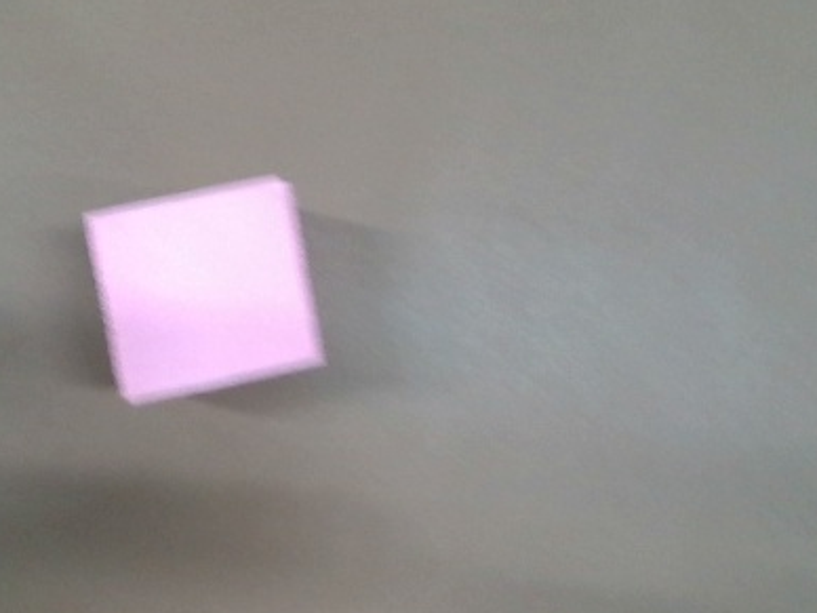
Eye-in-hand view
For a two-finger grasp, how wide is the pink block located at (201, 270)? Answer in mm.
Probably around 64 millimetres.
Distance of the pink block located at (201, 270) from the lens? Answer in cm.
Maybe 24.9 centimetres.
